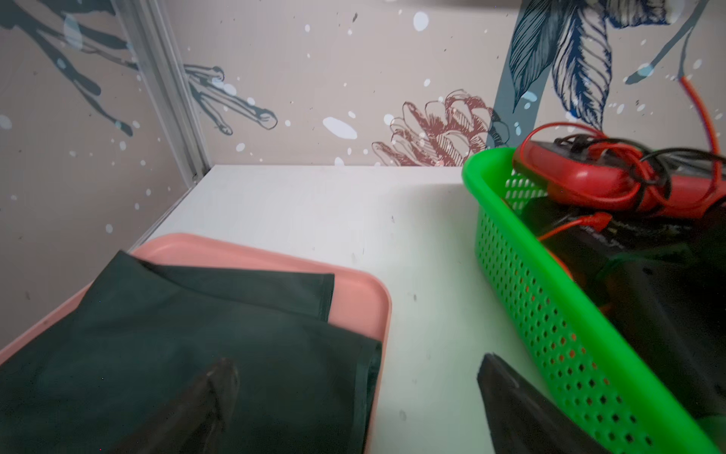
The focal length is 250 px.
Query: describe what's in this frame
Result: A white table holds a pink tray with a dark cloth in it and a green basket full of black and red items with cables, with floral-patterned panels behind.
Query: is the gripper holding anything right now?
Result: No, nothing visible between the fingers
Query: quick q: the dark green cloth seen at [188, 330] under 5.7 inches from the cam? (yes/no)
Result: no
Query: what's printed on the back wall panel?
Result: It has plant and flower drawings with scattered white spots on a beige-grey background.
